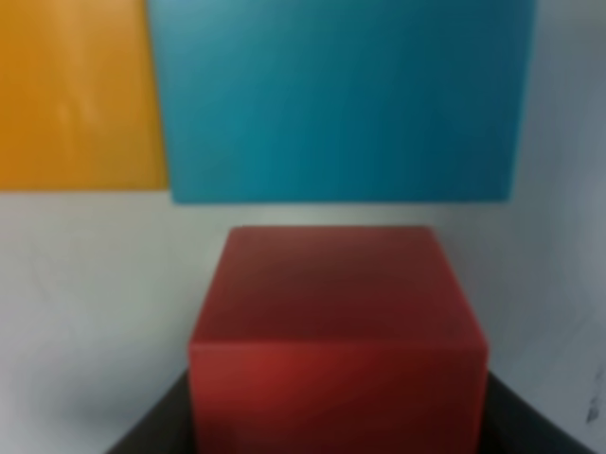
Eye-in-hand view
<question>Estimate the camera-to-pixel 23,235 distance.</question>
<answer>10.5 centimetres</answer>
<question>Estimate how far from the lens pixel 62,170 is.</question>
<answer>8.8 centimetres</answer>
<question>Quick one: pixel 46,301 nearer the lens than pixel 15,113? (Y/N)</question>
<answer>N</answer>
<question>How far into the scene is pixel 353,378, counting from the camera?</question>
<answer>8.3 centimetres</answer>
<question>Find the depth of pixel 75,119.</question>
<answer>8.5 centimetres</answer>
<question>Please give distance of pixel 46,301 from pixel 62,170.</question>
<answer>3.5 centimetres</answer>
